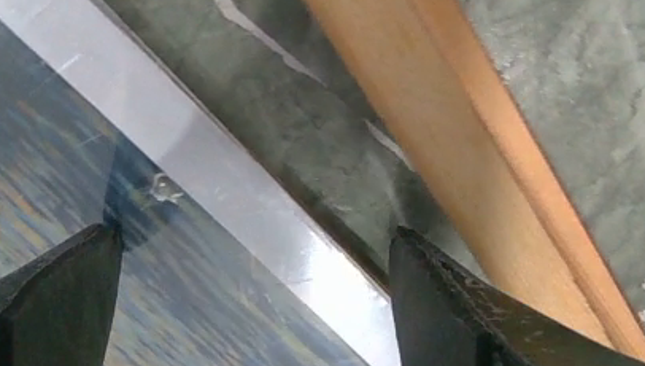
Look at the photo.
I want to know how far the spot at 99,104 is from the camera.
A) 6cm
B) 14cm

B) 14cm

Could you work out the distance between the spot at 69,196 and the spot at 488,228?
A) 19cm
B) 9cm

B) 9cm

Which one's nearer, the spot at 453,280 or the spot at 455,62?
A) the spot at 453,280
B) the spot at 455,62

A) the spot at 453,280

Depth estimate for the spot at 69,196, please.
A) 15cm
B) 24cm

A) 15cm

